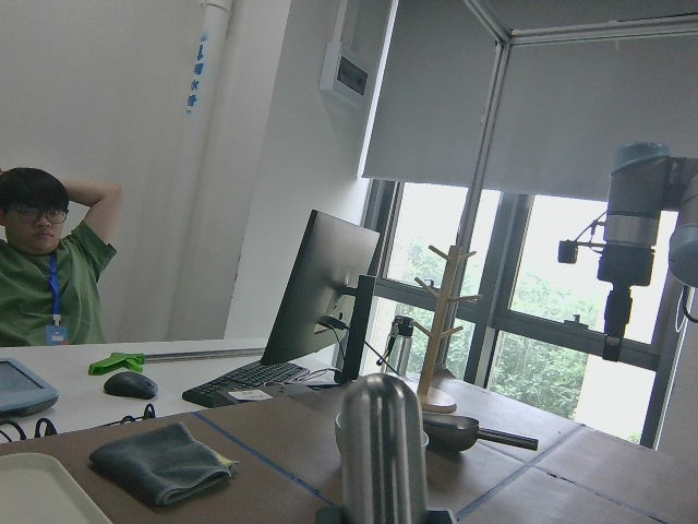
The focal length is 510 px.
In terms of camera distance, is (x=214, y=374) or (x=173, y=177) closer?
(x=214, y=374)

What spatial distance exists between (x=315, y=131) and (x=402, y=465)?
2.774 m

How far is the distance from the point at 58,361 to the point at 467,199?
3.684ft

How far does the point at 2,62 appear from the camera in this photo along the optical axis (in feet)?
6.852

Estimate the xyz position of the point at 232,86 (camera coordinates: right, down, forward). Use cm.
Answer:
(-59.8, -91.3, 260.0)

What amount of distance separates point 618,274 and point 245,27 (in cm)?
235.5

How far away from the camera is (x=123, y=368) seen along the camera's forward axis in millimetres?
1218

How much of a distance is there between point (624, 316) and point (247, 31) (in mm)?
2385

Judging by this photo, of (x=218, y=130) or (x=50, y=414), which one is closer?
(x=50, y=414)

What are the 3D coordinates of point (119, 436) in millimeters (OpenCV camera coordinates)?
(-294, 219, 648)

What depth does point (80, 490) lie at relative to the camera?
495 millimetres

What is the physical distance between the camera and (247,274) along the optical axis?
2571 mm

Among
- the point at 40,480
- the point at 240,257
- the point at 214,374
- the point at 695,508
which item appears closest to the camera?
the point at 40,480

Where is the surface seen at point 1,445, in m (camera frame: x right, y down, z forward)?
(-0.392, 0.204, 0.568)

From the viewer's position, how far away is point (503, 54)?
1.435 meters

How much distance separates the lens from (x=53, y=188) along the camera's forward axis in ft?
5.272

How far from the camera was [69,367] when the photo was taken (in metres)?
1.159

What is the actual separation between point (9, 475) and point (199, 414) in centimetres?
28.9

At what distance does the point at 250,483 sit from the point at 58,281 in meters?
1.255

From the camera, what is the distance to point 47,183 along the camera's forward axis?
5.235ft

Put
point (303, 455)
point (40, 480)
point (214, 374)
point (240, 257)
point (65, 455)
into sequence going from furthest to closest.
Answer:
point (240, 257) → point (214, 374) → point (303, 455) → point (65, 455) → point (40, 480)

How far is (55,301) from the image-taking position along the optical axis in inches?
59.23

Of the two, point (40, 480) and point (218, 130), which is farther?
point (218, 130)
